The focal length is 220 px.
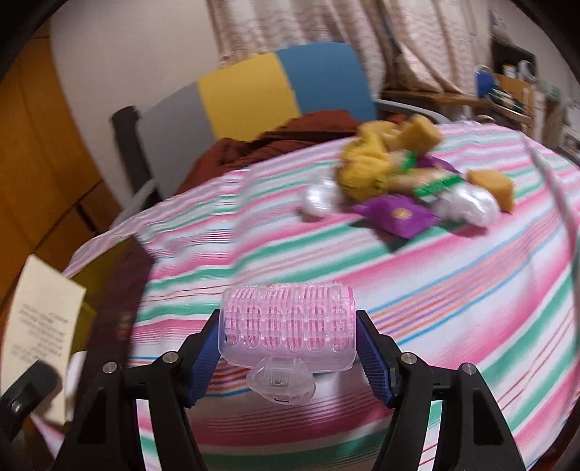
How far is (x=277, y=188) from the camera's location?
31.6 centimetres

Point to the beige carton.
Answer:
(42, 315)

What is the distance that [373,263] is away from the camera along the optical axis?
0.170 metres

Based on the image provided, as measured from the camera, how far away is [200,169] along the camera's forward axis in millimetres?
553

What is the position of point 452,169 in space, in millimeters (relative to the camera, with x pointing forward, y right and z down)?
(211, 206, -106)

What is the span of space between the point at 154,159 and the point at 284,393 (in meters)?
1.111

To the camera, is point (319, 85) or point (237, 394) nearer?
point (237, 394)

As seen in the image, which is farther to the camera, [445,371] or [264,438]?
[264,438]

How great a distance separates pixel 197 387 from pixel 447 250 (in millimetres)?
197

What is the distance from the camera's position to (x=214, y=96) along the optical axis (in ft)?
2.447

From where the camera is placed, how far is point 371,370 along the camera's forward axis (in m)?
0.075

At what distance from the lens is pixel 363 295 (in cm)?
15.2

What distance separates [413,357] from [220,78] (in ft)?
3.570

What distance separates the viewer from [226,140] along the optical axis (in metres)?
0.576

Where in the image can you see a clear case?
(288, 324)

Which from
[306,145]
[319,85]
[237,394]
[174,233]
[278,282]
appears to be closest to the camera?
[237,394]

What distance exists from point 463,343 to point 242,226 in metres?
0.254

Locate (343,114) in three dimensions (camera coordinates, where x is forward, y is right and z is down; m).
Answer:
(0.517, 0.152, -0.384)

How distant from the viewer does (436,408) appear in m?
0.080
